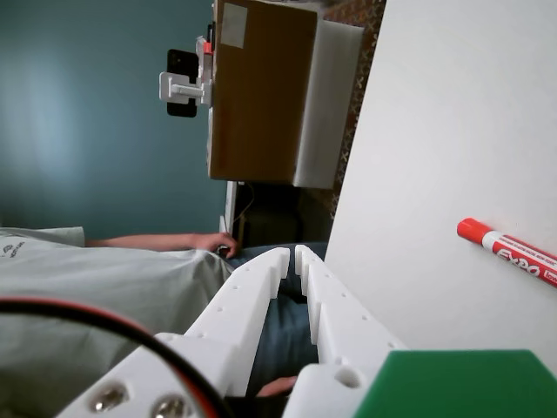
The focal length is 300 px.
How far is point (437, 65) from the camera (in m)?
0.301
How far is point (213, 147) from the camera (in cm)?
89.3
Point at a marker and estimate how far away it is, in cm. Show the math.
Location: (513, 254)
Edge pixels: (505, 259), (516, 238)
Apparent span = √((516 - 505)² + (259 - 238)²) = 24 px
Physical span ≈ 1.7 cm
Distance = focal length × physical span / apparent span = 300 × 1.7 / 24 = 21.2 cm
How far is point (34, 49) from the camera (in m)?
2.795
